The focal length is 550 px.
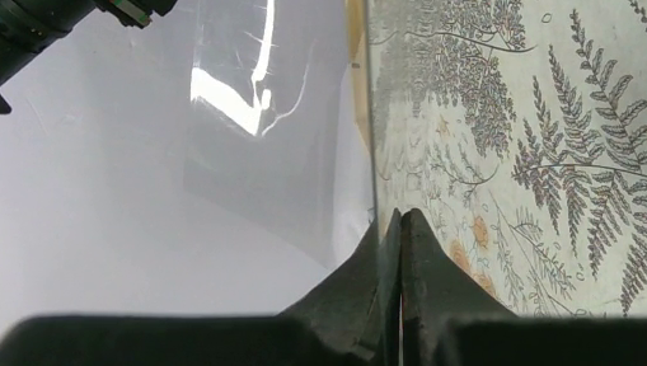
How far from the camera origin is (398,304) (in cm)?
8.7

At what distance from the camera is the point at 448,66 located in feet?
0.95

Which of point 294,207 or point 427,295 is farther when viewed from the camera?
point 294,207

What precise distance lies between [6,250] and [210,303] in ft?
0.70

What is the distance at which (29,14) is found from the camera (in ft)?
1.17

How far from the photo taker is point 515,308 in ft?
0.87

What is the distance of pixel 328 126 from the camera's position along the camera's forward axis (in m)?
0.62

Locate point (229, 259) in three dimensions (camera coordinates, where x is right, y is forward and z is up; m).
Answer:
(-0.106, 0.663, -0.088)

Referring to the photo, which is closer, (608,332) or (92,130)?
(608,332)

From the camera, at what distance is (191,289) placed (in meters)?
0.67

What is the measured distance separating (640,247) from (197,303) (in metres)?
0.59

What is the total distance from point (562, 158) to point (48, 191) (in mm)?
548

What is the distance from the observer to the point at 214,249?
65.5cm

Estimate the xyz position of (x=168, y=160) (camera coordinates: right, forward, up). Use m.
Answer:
(-0.161, 0.608, 0.024)

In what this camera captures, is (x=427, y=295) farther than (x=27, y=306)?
No

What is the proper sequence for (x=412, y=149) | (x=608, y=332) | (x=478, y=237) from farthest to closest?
(x=412, y=149), (x=478, y=237), (x=608, y=332)

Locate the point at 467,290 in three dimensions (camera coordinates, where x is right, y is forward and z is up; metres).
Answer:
(0.023, 0.087, -0.017)

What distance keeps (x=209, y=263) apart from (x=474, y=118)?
1.508 feet

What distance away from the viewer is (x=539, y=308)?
0.772ft

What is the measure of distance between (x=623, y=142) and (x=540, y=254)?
0.08 meters

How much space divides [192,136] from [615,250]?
49.6 cm

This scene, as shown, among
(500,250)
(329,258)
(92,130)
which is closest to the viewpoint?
(500,250)

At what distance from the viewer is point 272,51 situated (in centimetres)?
57.8
